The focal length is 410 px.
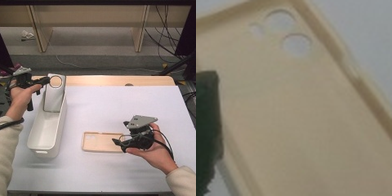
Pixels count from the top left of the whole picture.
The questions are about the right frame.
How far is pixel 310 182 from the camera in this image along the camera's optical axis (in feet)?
0.627

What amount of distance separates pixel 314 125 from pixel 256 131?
0.029 metres

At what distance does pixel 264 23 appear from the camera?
24.2 cm

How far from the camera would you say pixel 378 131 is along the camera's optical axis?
0.203 meters

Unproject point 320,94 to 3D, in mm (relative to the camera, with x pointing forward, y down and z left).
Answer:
(216, -2, -14)

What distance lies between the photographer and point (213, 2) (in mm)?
252

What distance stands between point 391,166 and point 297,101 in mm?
58

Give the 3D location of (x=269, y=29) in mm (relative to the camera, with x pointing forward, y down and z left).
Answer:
(240, -41, 14)

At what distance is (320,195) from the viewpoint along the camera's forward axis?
18.8 centimetres

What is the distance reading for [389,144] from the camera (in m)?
0.200

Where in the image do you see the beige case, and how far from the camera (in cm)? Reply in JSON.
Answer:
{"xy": [316, 140], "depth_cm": 20.2}

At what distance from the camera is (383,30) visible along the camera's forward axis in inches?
9.37

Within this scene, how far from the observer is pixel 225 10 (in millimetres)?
240
